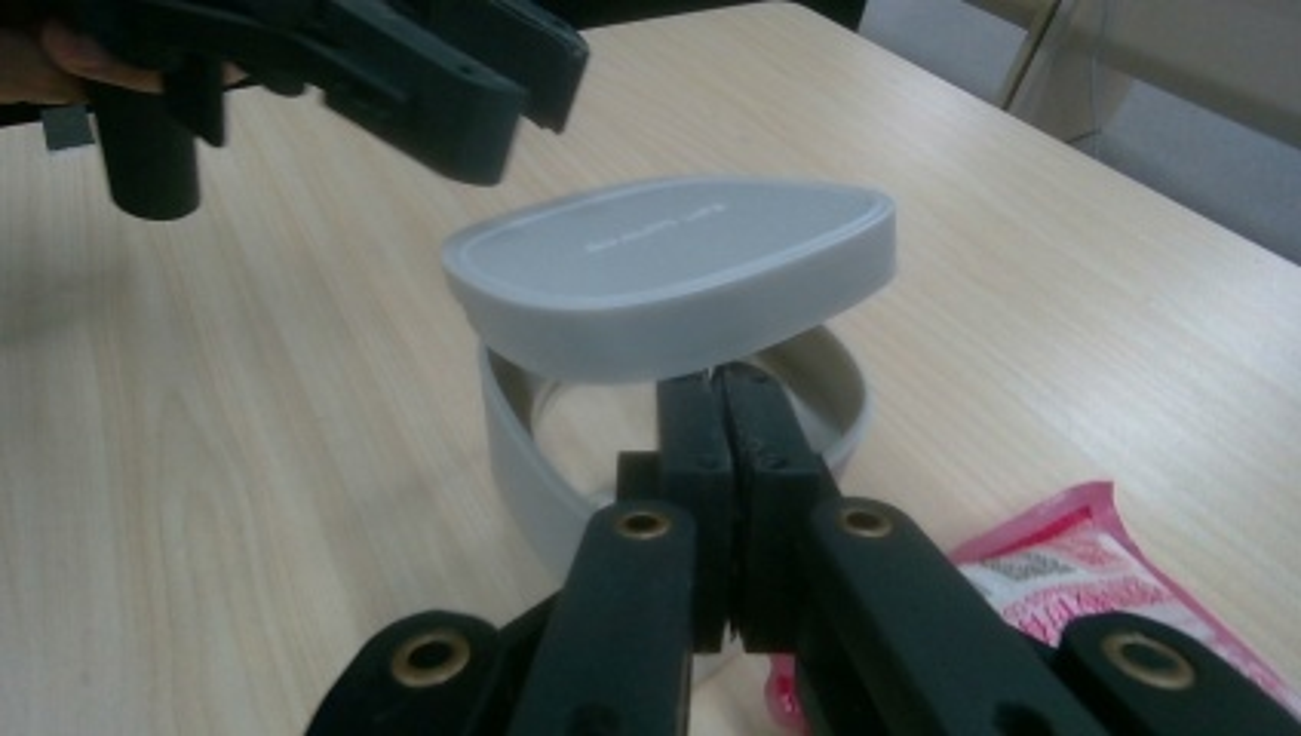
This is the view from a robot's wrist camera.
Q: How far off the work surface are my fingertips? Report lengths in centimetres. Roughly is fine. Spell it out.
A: twelve centimetres
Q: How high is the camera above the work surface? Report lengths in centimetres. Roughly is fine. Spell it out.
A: twenty-one centimetres
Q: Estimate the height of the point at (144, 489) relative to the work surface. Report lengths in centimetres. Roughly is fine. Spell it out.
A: zero centimetres
